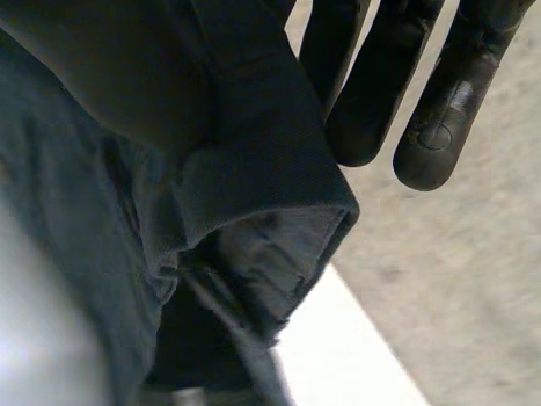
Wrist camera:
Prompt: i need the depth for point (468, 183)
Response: It's roughly 24.9 in from the lens.

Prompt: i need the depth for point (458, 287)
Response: It's roughly 25.3 in from the lens.

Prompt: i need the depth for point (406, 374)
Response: It's roughly 26.8 in from the lens.

